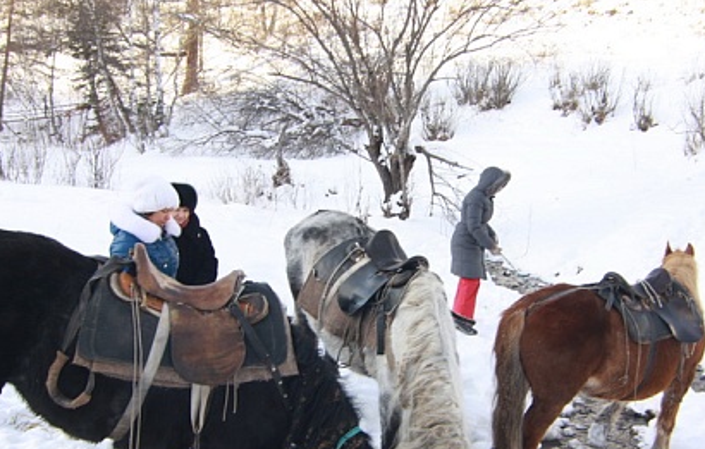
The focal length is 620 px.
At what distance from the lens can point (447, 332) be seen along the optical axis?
10.3 feet

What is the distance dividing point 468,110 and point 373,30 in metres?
8.00

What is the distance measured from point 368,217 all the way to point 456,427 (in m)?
6.60

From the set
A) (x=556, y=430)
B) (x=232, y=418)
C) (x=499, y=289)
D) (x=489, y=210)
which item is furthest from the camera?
(x=499, y=289)

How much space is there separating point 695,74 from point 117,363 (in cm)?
1430

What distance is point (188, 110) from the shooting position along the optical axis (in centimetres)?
1845

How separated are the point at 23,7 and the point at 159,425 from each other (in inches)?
824

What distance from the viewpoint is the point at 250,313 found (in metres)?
2.60

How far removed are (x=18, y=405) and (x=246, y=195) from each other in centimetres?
637

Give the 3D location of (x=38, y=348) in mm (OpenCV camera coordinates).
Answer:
(-1218, 490, 2503)

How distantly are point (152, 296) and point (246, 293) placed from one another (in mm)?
384

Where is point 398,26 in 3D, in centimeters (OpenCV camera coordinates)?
(73, -302, 986)

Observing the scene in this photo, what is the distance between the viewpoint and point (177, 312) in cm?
255

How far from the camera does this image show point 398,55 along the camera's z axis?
910 cm

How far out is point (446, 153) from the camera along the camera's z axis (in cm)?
1341

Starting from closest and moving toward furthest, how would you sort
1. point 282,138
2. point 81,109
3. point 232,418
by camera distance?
point 232,418 < point 282,138 < point 81,109

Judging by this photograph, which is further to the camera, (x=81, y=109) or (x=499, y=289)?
(x=81, y=109)

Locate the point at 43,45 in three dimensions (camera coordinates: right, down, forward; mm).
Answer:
(-9175, -5285, 19951)

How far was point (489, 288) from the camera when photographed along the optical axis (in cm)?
696

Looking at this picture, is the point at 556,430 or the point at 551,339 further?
the point at 556,430

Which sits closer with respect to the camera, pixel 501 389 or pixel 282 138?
pixel 501 389

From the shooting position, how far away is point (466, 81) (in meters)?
16.4

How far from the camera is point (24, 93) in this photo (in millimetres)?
20028
